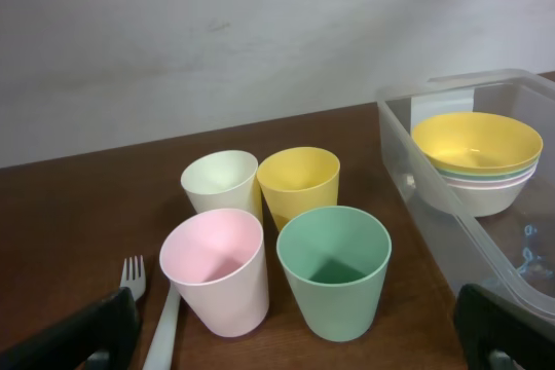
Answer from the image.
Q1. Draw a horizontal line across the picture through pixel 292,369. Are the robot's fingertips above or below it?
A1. Above.

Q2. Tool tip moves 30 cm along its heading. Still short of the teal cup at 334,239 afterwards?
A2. No.

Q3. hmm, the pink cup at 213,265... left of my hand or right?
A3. left

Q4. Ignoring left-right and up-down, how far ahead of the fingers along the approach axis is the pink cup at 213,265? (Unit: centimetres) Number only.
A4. 15.7

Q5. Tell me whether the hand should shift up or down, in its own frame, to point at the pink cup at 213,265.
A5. down

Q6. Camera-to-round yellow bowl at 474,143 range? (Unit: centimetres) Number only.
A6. 38.8

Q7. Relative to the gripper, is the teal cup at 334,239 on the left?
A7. No.

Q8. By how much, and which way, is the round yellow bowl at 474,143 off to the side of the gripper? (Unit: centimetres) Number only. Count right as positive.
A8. 20.3

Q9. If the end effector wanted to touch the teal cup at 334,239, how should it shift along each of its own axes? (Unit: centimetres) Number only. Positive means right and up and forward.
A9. [2.8, -8.5, 15.1]

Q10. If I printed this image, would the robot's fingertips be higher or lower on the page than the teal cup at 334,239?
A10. Lower.

